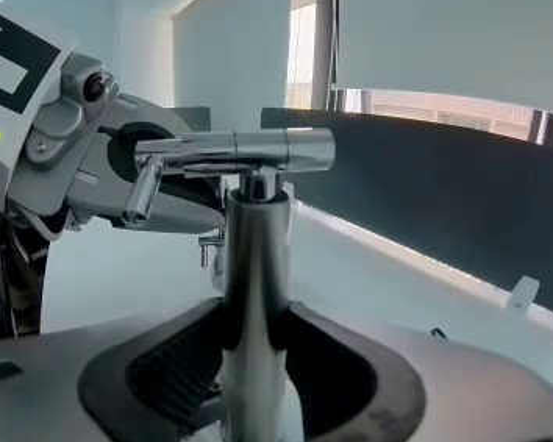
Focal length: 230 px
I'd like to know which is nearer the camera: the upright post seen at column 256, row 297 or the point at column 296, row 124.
The upright post seen at column 256, row 297
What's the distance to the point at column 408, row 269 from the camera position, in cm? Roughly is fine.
~42 centimetres
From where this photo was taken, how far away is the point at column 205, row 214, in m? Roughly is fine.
~0.15 metres
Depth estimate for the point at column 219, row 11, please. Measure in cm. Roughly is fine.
~92 centimetres
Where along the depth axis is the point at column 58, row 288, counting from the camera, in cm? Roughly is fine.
~29 centimetres
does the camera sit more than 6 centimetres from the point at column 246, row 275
Yes
